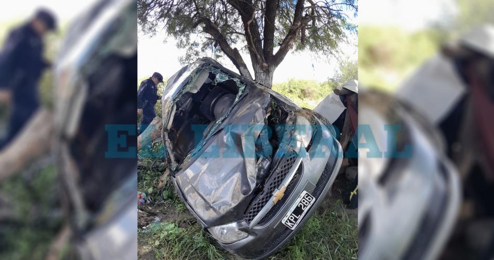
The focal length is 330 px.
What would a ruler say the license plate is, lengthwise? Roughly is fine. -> 1ft.
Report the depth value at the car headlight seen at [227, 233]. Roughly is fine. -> 9ft.
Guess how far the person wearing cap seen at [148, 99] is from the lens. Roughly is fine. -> 14ft.
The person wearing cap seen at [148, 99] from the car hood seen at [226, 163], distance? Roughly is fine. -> 7ft.
